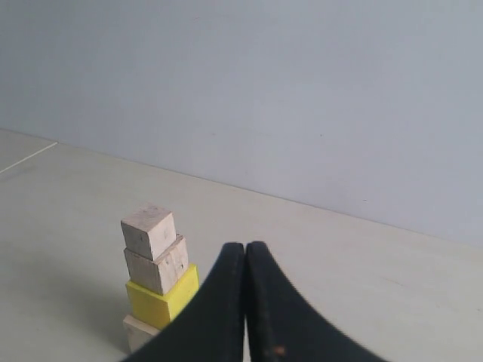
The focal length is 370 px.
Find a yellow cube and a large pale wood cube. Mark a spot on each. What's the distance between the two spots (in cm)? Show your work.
Yellow cube: pixel (155, 309), depth ~ 42.9 cm
Large pale wood cube: pixel (148, 229), depth ~ 37.6 cm
Offset across the image ~ 10.0 cm
Depth offset = 42.9 - 37.6 = 5.3 cm
Distance = sqrt(offset across the image**2 + depth offset**2) = sqrt(10.0**2 + 5.3**2) = 11.3 cm
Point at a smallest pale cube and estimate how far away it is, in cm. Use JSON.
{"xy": [139, 332], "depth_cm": 45.4}
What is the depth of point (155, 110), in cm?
85.7
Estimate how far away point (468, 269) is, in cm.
61.2
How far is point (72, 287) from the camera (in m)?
0.614
